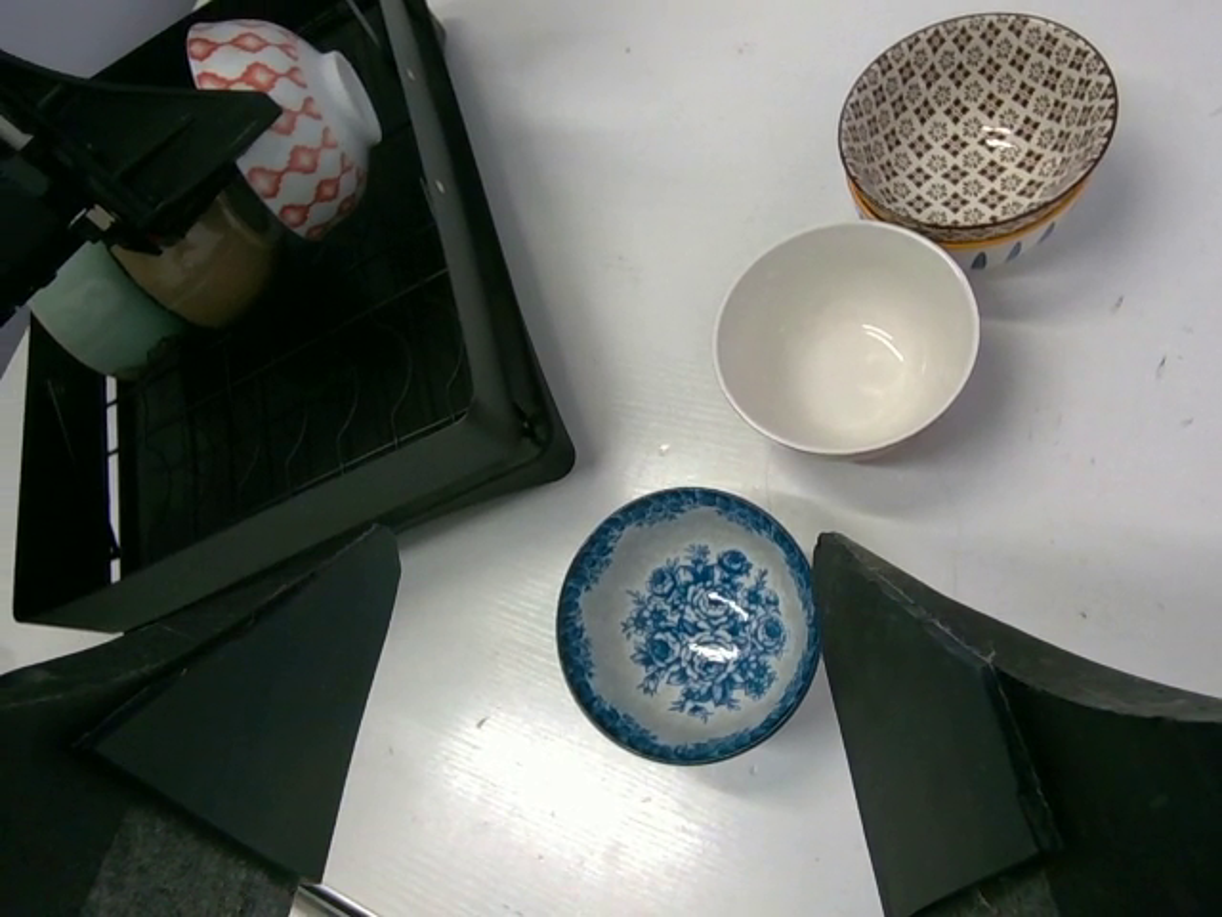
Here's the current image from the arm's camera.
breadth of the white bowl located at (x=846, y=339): 11.4 centimetres
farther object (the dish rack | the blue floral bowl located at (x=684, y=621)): the dish rack
